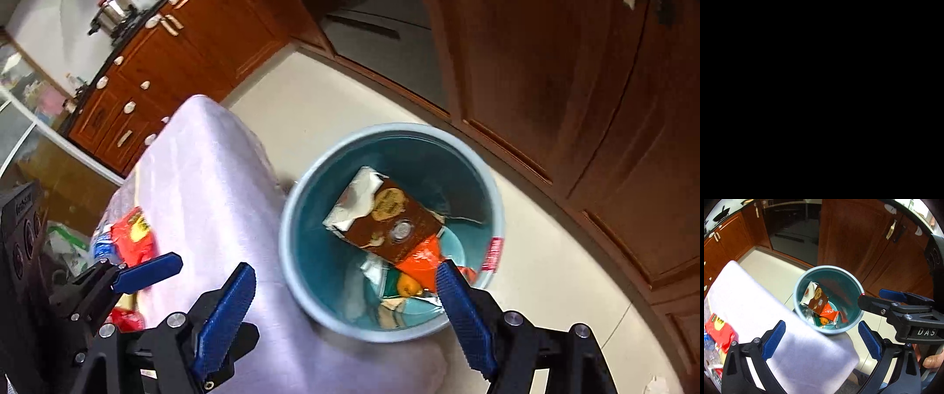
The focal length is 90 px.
[request] In the actual world, the surface at (775,250) is how far from the counter at (748,295)?
[A] 18.3 in
[B] 60.8 in
[C] 33.3 in
[reply] C
[request] What is the distance between the camera and the pale floor at (771,271)?
[A] 52.2 in
[B] 32.4 in
[reply] B
[request] Depth reading at the counter at (748,295)?
[A] 2.5 in
[B] 13.1 in
[C] 7.5 in
[D] 4.3 in
[reply] C
[request] Are the camera and the surface at (742,294) separated by more than 4 in?
[A] No
[B] Yes
[reply] B
[request] Work out whether the surface at (863,265) or the surface at (799,270) is the more distant one.
[A] the surface at (799,270)
[B] the surface at (863,265)
[reply] A
[request] What's the depth of the surface at (789,304) in this frame?
[A] 27.0 in
[B] 50.5 in
[reply] A
